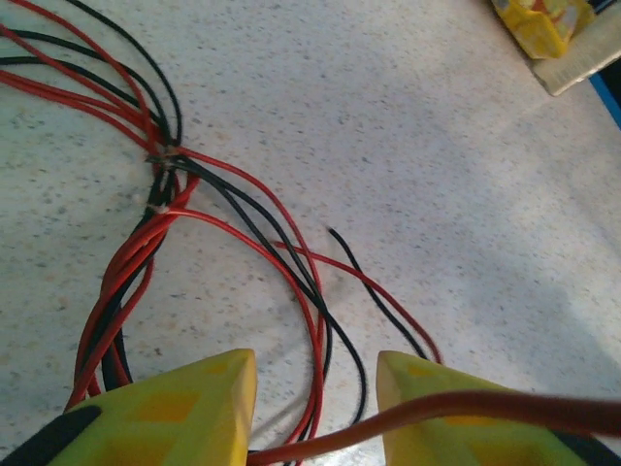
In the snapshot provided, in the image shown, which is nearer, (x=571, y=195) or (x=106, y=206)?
(x=106, y=206)

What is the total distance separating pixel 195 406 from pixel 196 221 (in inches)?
5.49

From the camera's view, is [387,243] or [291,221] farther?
[387,243]

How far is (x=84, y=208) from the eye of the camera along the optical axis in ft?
0.569

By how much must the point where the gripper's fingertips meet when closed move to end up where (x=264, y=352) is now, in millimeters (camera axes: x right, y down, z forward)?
(-24, 25, 94)

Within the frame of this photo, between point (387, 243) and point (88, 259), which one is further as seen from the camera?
point (387, 243)

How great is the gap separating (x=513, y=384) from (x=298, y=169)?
0.657ft

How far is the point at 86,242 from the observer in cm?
16.9

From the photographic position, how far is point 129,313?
15.8cm

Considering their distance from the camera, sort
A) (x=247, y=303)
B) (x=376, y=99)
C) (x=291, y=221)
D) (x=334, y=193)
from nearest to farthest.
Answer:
(x=247, y=303), (x=291, y=221), (x=334, y=193), (x=376, y=99)

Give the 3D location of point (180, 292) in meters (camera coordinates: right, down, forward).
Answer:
(-0.062, 0.029, 0.180)

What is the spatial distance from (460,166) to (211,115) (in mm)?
194

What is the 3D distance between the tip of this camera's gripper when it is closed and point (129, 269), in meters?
0.102

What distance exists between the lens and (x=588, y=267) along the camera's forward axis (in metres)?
0.329

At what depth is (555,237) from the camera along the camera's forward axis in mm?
322

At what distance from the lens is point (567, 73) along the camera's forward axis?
1.234 ft

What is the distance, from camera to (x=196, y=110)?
214 mm

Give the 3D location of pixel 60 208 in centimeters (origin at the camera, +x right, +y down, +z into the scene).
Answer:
(-11.3, -1.1, 16.9)

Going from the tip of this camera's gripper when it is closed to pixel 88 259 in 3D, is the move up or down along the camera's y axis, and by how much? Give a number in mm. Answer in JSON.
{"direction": "up", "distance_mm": 22}

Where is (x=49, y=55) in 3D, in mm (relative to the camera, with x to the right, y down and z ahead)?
(-132, -89, 189)

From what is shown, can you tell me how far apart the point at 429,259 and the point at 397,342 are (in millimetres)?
63

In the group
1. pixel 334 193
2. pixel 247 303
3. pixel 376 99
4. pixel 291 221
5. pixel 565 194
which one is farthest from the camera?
pixel 565 194

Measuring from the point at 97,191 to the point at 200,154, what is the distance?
54 millimetres

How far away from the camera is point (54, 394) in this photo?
0.147 meters

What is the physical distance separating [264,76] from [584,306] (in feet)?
1.015

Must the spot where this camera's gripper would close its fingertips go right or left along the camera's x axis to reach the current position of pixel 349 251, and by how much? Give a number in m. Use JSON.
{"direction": "right", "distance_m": 0.022}

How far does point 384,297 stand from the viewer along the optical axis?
8.91 inches
